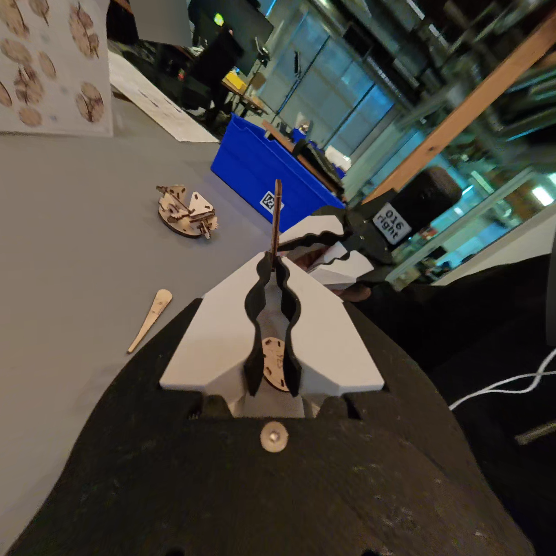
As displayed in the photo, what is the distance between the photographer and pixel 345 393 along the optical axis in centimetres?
6.3

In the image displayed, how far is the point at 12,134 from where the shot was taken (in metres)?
0.198

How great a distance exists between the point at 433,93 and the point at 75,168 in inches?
228.65

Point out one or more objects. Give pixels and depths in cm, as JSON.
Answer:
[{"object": "thin wooden sheet", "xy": [276, 216], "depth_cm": 13.4}, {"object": "partly built wooden model", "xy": [186, 210], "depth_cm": 23.9}, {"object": "tapered wooden stick", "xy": [150, 318], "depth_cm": 16.5}, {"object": "blue bin", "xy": [255, 168], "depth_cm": 42.4}, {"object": "grey table", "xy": [90, 240], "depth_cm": 18.0}, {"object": "round wooden disc", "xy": [273, 364], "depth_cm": 21.4}]

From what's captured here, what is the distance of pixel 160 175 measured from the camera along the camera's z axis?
0.314 metres

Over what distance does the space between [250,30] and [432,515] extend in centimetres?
655.5

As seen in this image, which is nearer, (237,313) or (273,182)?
(237,313)

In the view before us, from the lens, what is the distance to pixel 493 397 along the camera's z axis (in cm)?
21.6

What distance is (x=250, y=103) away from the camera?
3.663m

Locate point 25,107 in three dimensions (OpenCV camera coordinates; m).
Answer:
(-0.217, -0.147, 0.201)

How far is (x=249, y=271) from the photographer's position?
0.372ft

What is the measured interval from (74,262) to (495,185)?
5517 mm

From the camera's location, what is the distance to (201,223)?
247 mm

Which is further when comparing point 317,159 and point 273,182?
point 317,159

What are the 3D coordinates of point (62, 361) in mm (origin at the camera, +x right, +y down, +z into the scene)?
(-113, 44, 122)

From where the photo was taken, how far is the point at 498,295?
0.287 m

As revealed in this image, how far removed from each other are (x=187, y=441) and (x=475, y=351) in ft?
1.041

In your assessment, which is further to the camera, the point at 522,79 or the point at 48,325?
the point at 522,79
